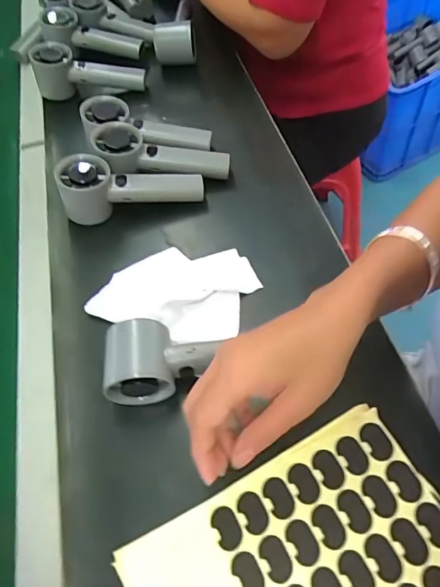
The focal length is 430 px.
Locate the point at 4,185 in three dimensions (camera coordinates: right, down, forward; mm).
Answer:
(-347, -175, 686)

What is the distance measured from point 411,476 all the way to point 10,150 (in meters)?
0.712

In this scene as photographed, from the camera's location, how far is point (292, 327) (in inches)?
10.77

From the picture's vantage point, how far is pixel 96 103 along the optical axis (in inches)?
19.95

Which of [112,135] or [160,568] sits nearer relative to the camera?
[160,568]

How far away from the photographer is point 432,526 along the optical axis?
0.302 meters

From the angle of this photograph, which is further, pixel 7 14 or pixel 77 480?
pixel 7 14

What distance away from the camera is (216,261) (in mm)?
440

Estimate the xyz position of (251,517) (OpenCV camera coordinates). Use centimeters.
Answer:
(2.3, 16.6, 31.4)

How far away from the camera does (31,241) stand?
1.605 feet

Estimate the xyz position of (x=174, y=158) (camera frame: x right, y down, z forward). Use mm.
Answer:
(-53, -158, 497)

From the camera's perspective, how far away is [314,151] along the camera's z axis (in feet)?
2.644

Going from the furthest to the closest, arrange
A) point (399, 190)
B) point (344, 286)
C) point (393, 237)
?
point (399, 190) → point (393, 237) → point (344, 286)

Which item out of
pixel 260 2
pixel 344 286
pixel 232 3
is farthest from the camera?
pixel 232 3

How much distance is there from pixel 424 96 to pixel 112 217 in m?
1.195

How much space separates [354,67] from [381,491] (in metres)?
0.705

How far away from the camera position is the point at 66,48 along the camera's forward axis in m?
0.597

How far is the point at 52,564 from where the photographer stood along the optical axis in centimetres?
30.9

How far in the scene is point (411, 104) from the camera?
1262 mm

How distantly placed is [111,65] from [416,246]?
0.504 m

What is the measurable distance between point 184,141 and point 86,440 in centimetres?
35.6

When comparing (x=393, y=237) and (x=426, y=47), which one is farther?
(x=426, y=47)

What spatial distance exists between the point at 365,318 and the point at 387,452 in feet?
0.407
